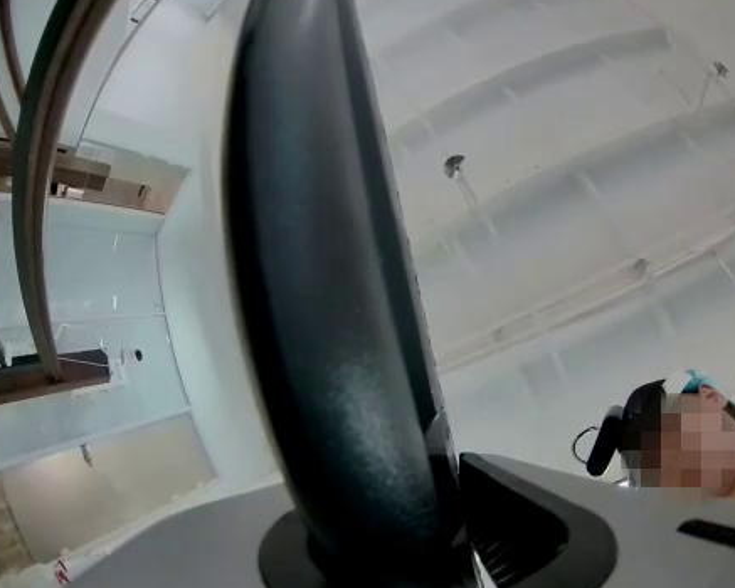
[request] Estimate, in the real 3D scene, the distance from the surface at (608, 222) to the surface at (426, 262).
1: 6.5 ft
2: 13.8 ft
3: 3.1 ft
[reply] 1
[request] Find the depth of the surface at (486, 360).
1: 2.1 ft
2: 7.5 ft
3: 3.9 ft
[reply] 2
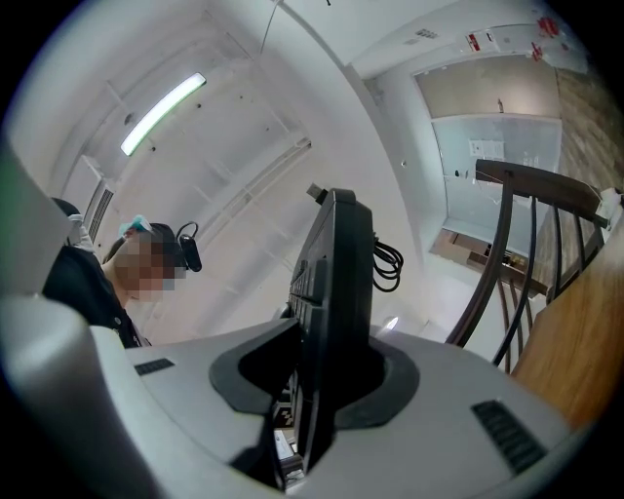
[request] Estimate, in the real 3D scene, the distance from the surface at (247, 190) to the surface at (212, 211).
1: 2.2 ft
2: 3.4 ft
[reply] 1
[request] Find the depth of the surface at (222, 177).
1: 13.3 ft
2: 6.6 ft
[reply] 2
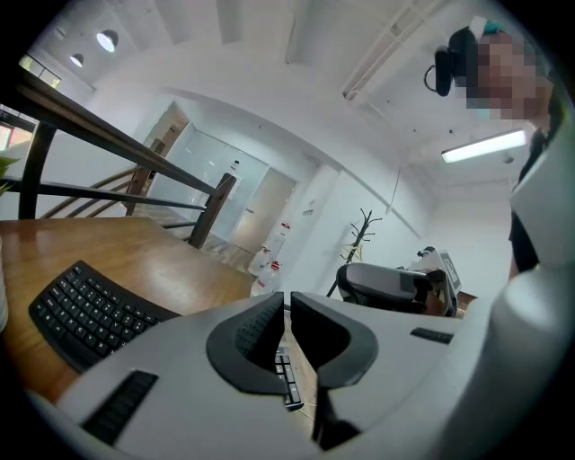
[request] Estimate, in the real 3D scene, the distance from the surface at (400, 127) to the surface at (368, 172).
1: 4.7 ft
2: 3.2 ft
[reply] 1
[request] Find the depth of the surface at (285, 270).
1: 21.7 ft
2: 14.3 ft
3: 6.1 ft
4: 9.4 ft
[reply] 3
